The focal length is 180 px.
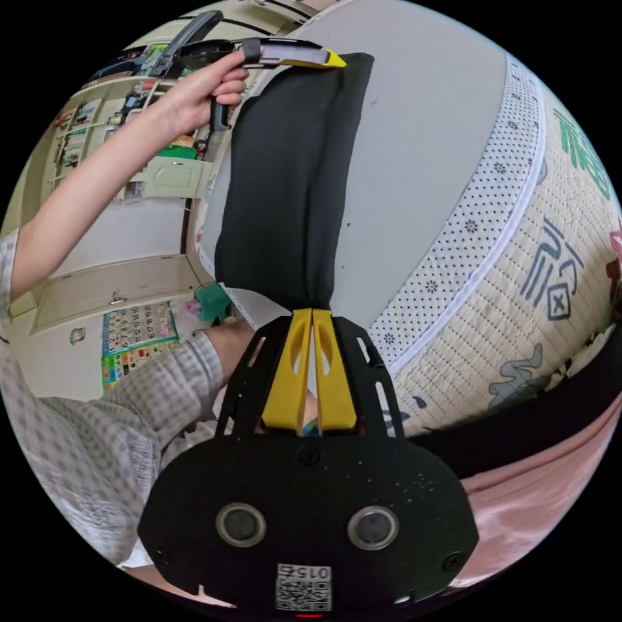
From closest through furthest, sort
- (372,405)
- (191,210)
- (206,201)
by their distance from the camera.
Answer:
1. (372,405)
2. (206,201)
3. (191,210)

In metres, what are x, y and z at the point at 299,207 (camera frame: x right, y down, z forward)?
(-0.015, -0.119, 0.181)

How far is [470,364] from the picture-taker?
0.13 m

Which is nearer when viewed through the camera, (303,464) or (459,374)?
(303,464)

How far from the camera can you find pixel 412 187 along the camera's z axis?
0.387 feet

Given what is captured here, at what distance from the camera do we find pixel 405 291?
152 mm

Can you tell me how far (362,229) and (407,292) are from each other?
0.07 m

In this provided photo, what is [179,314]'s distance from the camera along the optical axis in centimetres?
135.6

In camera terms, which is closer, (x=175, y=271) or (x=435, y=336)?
(x=435, y=336)

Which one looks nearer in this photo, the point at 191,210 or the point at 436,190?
the point at 436,190

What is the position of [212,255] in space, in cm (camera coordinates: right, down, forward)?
(-20.6, -12.3, 33.2)

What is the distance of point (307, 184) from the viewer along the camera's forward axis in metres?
0.17

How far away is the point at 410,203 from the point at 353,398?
0.15 m

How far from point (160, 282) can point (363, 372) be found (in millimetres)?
2324

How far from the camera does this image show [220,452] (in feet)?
0.14

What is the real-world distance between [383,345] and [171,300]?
6.316 feet

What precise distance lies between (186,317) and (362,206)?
168.3cm

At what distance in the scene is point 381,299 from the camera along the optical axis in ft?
0.53

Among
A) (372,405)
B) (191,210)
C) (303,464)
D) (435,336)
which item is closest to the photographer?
(303,464)

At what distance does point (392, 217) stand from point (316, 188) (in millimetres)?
84

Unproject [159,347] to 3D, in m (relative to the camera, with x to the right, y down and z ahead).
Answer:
(-1.138, 0.236, 1.063)

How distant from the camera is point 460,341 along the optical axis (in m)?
0.13

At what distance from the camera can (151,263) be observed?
5.724ft
